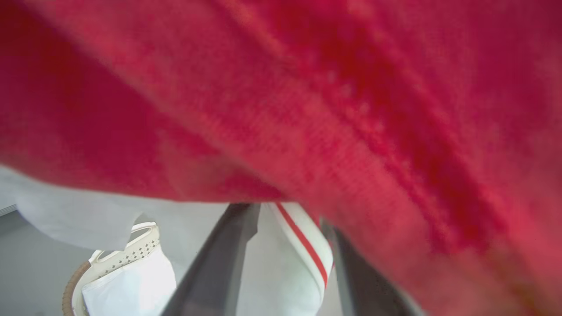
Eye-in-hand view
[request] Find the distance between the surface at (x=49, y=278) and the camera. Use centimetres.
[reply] approx. 42 cm
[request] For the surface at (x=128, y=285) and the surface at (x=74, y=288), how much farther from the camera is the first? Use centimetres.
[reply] approx. 7 cm
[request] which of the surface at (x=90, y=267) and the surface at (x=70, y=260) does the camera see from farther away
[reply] the surface at (x=70, y=260)
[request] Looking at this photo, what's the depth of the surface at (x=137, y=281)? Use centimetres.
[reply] approx. 41 cm
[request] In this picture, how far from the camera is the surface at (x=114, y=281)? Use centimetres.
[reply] approx. 39 cm
